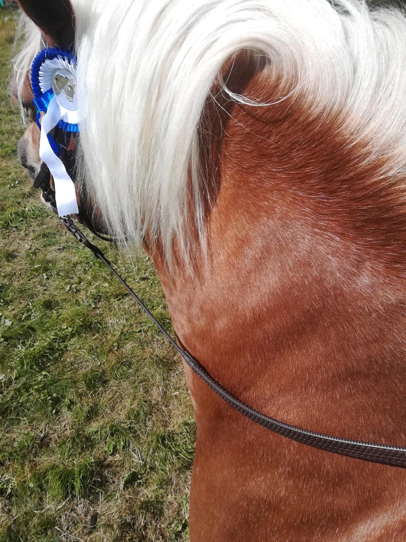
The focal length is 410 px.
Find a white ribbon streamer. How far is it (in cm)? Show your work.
Location: (57, 164)
Opposite edges: (52, 97), (67, 215)
Span in pixels = sqrt((67 - 52)^2 + (215 - 97)^2) = 119 px
Physical span: about 16.1 cm
Depth = focal length * physical span / span in pixels = 410 * 16.1 / 119 = 55.5 cm
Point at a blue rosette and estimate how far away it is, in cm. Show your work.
Location: (56, 84)
Opposite edges: (48, 47), (65, 130)
Span in pixels = sqrt((65 - 48)^2 + (130 - 47)^2) = 85 px
Physical span: about 10.8 cm
Depth = focal length * physical span / span in pixels = 410 * 10.8 / 85 = 52.1 cm
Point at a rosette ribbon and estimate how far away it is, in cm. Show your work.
Location: (57, 114)
Opposite edges: (52, 49), (63, 214)
Span in pixels = sqrt((63 - 52)^2 + (214 - 49)^2) = 165 px
Physical span: about 21.7 cm
Depth = focal length * physical span / span in pixels = 410 * 21.7 / 165 = 53.9 cm
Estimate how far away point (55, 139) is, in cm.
56.7
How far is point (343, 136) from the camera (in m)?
0.390
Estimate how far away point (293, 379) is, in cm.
42.3
